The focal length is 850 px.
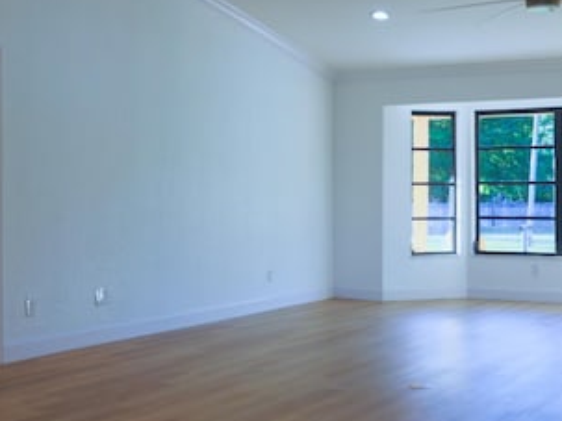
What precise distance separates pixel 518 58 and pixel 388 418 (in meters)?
5.70

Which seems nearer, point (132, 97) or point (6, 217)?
point (6, 217)

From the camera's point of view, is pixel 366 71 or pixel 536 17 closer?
pixel 536 17

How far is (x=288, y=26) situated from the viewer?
28.0 feet

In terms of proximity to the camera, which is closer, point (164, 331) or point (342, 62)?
point (164, 331)

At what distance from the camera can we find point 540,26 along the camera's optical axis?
312 inches

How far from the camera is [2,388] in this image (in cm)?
516

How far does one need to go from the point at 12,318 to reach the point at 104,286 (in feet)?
2.97

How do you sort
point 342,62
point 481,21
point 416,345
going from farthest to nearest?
1. point 342,62
2. point 481,21
3. point 416,345

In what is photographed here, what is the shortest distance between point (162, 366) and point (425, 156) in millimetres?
5337

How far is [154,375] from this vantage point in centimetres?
549

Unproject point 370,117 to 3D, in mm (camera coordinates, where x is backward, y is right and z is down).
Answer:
(-9895, 1048, -1090)

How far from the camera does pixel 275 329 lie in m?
7.53

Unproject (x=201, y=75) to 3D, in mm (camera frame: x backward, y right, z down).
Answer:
(-7783, -731, -1246)

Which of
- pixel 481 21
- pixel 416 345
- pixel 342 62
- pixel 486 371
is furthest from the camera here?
pixel 342 62

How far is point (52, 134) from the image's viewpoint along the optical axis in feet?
20.6

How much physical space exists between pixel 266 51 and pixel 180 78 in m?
1.50

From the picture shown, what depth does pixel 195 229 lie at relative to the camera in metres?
7.71

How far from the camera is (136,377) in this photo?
544cm

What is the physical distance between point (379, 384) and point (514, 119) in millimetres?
5712

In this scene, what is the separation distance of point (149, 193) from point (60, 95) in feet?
3.98

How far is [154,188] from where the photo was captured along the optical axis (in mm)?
7231

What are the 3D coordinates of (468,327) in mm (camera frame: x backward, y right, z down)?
(-7635, 1697, 1057)
